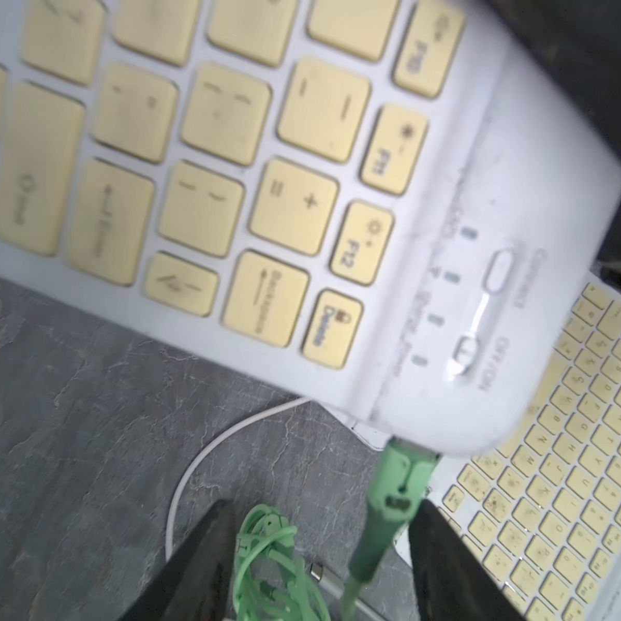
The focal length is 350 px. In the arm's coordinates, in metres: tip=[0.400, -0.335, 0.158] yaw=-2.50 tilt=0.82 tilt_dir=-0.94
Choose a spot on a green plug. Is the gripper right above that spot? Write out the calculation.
Green plug: pixel (400, 479)
Going straight down, the gripper lands at: (322, 475)
Offset right in the picture ≈ 0.015 m
Offset up in the picture ≈ 0.009 m
Picture right, in the arm's axes = (cos(yaw), sin(yaw)) = (cos(-2.50), sin(-2.50)) = (-0.801, -0.598)
Picture up, in the arm's axes = (-sin(yaw), cos(yaw)) = (0.598, -0.801)
Move = offset right × picture right + offset up × picture up = 0.015 × (-0.801, -0.598) + 0.009 × (0.598, -0.801) = (-0.007, -0.016) m
New position = tip + move = (0.400, -0.335) + (-0.007, -0.016) = (0.393, -0.351) m
Length of the move = √((-0.007)² + (-0.016)²) = 0.017 m
Lined up (within 0.02 m)? 0.017 < 0.02, so yes
